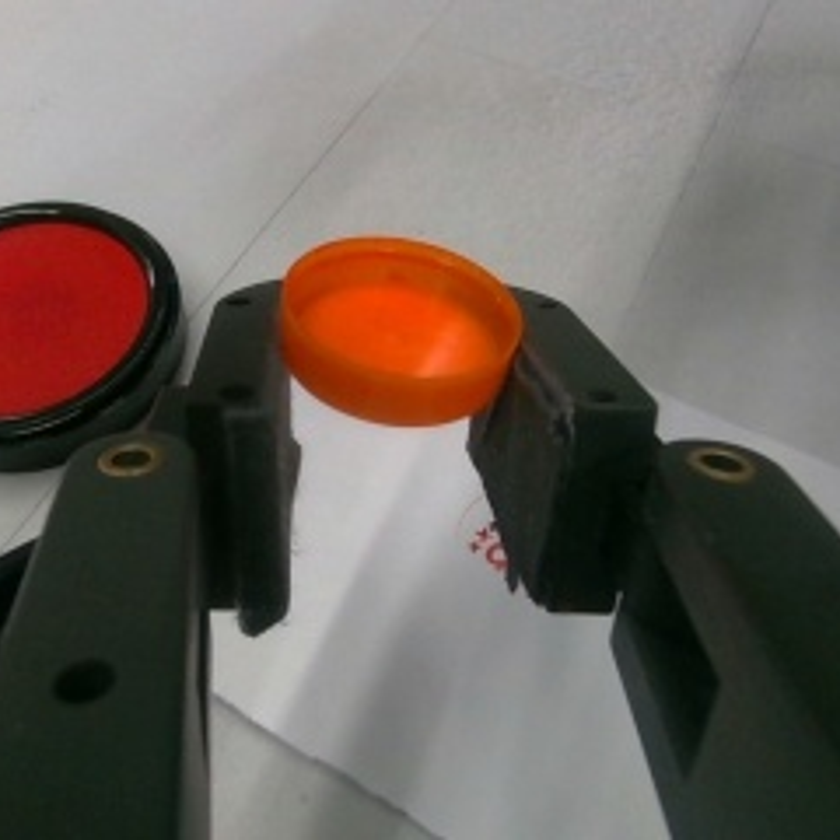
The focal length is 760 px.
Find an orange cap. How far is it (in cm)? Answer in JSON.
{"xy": [397, 327], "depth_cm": 8.1}
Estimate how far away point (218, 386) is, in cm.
7.5
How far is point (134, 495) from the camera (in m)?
0.07
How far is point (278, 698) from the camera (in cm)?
13.6
